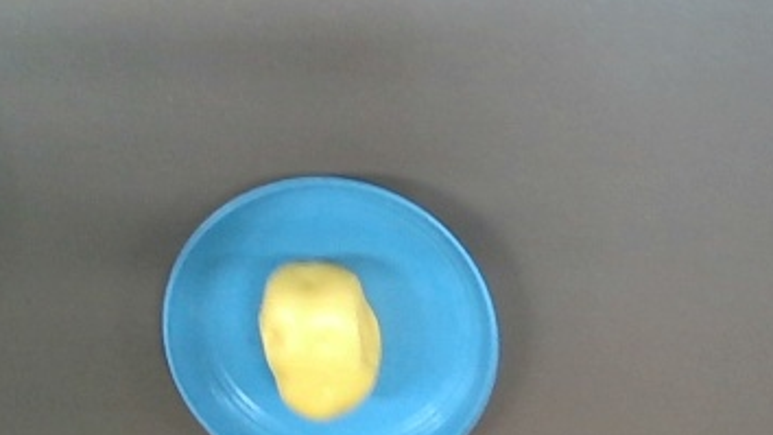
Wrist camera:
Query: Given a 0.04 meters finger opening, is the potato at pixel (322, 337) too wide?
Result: yes
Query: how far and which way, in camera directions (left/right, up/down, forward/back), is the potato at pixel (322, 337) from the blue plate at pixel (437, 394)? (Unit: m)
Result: left 0.060 meters, up 0.040 meters, back 0.053 meters
